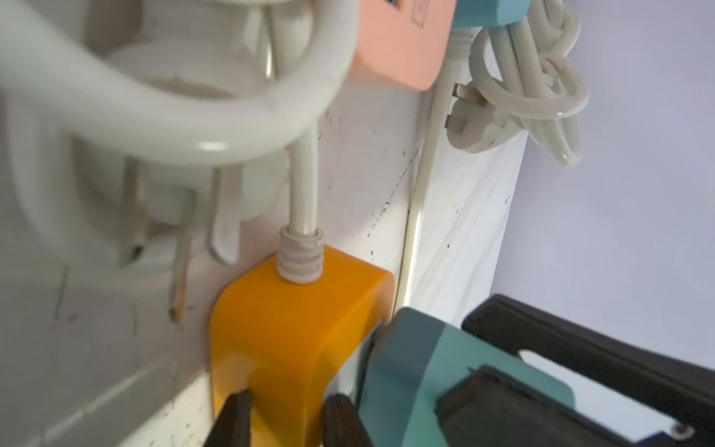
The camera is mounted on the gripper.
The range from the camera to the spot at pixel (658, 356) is 12.3 cm.
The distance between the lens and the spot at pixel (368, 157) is 14.8 cm.
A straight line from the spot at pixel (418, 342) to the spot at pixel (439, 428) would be 2.0 cm long.
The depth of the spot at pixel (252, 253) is 10.6 cm.
